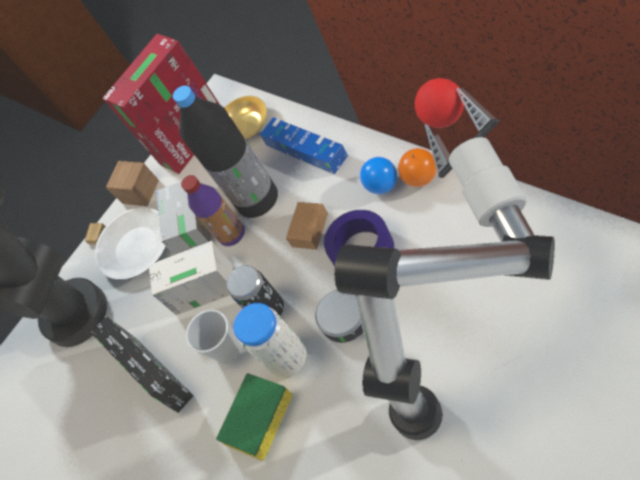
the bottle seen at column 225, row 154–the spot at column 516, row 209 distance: 0.49 meters.
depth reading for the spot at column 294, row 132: 1.42 meters.
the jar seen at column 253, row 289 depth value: 1.19 meters.
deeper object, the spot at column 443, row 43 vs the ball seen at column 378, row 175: The spot at column 443, row 43.
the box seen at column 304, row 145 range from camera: 1.40 meters.
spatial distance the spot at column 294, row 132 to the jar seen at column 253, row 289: 0.38 meters.
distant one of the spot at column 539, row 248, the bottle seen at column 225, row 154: The bottle seen at column 225, row 154.
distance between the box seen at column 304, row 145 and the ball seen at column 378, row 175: 0.19 meters.
